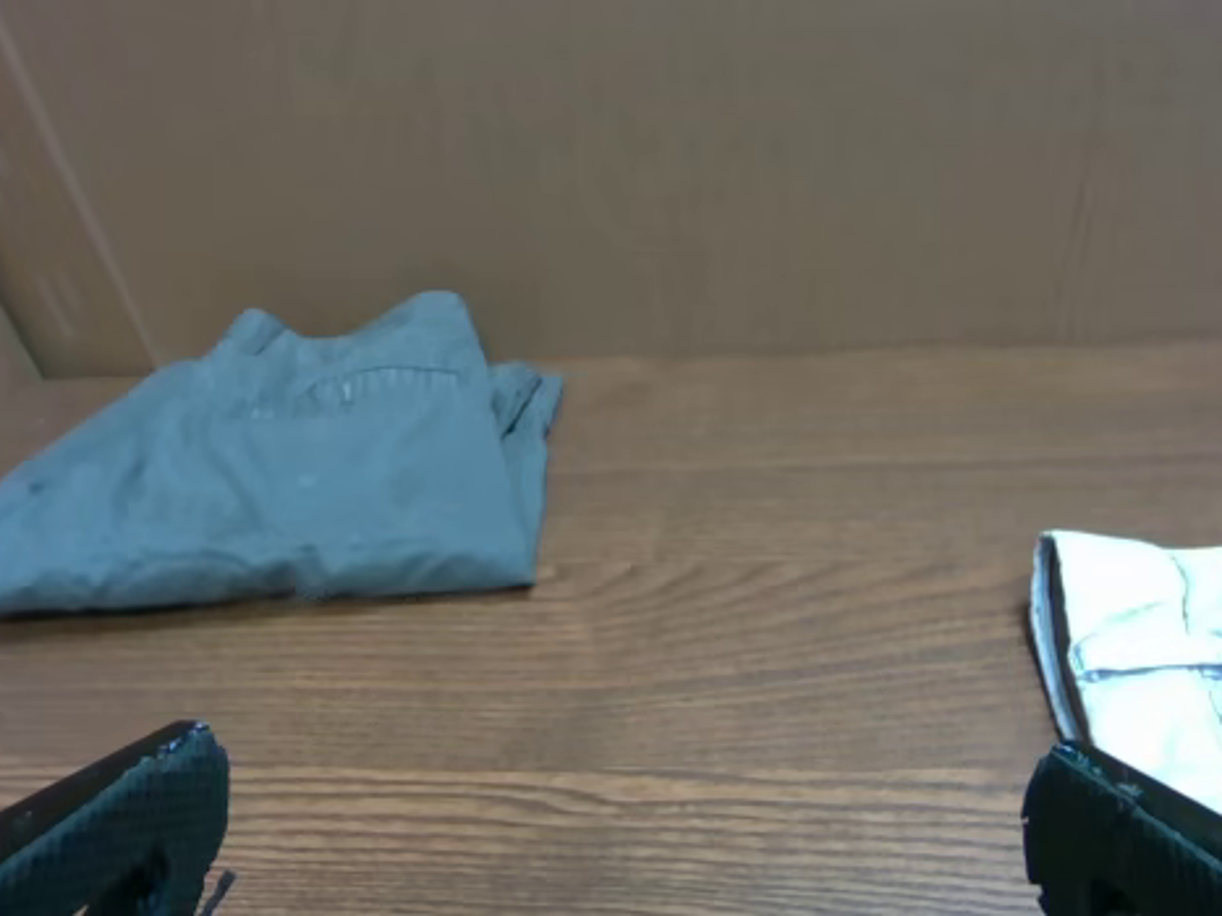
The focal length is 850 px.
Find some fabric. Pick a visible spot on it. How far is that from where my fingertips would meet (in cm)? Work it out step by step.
Where the fingertips would meet: pixel (624, 774), depth ≈ 9.5 cm
Fabric: pixel (307, 467), depth ≈ 44.0 cm
Ahead = object depth − fingertip depth = 44.0 − 9.5 = 34.5 cm
Right of the fingertips ≈ -16.8 cm
Down from the fingertips ≈ -3.7 cm
Total distance = √(ahead² + right² + down²) = √(34.5² + (-16.8)² + (-3.7)²) = 38.6 cm
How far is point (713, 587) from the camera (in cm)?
38.5
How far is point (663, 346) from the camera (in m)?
0.606
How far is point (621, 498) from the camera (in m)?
0.453
